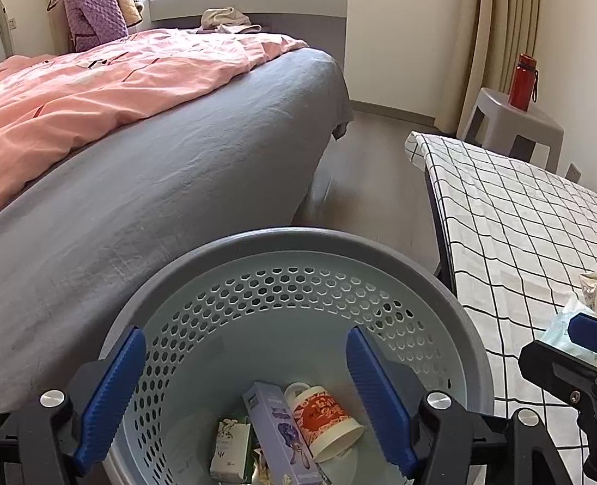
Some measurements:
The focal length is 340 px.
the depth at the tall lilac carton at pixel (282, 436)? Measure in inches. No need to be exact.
13
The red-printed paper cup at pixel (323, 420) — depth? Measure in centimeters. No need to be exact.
35
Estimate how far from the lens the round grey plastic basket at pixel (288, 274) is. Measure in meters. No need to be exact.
0.31
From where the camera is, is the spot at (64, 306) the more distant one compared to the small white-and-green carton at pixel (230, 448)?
No.
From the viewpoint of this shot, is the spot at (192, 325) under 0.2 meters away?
No.
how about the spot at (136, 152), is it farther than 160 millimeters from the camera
Yes.
